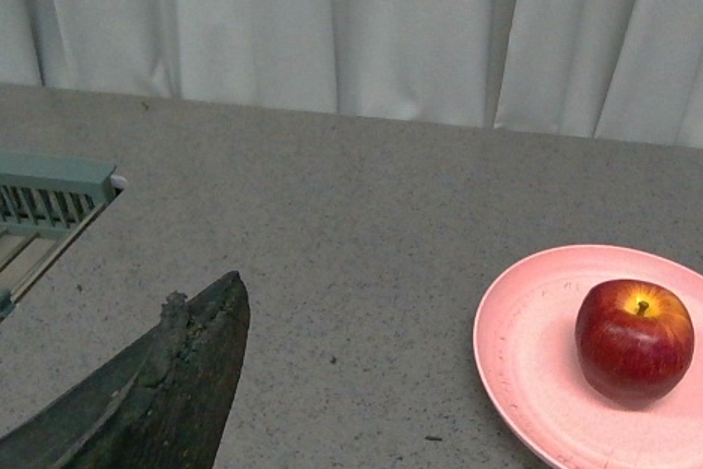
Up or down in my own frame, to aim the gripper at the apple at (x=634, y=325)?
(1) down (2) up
1
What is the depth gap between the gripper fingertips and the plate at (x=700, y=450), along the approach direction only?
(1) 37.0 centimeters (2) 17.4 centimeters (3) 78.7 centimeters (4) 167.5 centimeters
2
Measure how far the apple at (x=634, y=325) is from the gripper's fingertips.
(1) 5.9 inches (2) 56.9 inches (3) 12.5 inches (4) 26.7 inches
3
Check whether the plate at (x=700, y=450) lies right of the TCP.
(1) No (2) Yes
2
